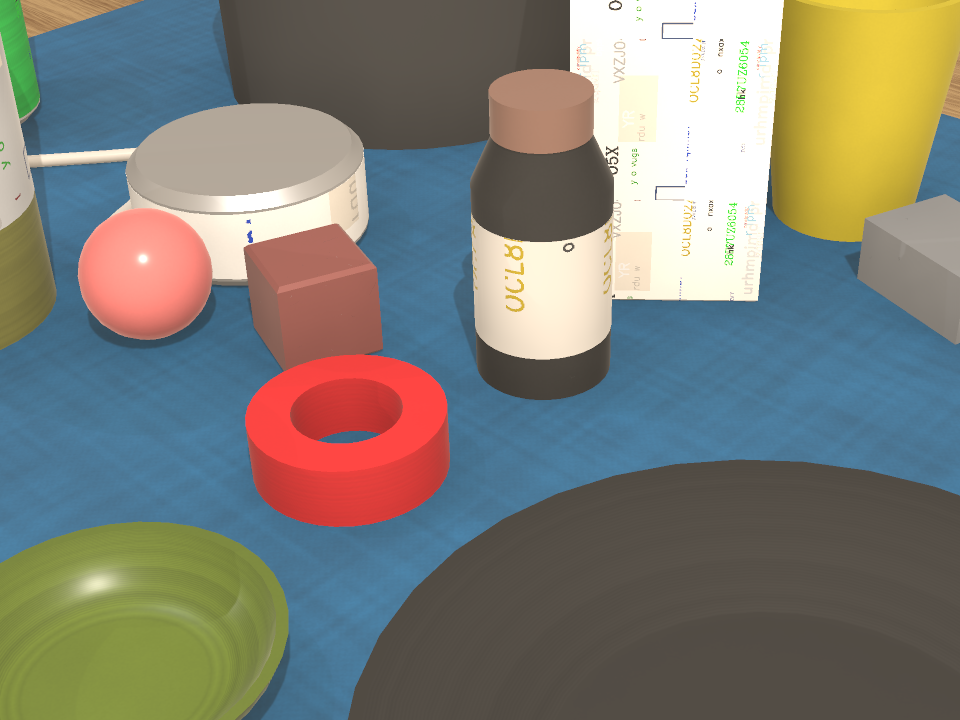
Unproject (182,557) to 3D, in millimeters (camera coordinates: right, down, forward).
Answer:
(-76, 50, 375)

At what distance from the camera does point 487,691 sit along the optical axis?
33.7cm

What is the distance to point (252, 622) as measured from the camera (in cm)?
35.8

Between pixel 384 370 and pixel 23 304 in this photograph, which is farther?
pixel 23 304

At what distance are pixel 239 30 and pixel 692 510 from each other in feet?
1.077

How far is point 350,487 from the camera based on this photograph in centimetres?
39.6

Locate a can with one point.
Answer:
(252, 177)

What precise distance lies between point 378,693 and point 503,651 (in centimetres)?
3.5

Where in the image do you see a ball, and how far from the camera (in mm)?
(145, 273), 459 mm

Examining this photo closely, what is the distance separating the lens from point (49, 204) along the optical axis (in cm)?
57.1

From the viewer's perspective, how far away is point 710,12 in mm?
441

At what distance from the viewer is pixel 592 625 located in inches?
14.10

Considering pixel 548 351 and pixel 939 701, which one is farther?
pixel 548 351

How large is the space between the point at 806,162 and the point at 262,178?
0.621 feet

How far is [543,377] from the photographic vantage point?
0.446 m

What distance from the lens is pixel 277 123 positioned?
543 millimetres

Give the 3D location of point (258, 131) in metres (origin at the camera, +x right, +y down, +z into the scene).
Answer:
(-0.081, -0.083, 0.538)

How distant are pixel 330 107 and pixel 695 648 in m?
0.318

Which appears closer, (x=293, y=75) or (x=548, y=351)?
(x=548, y=351)
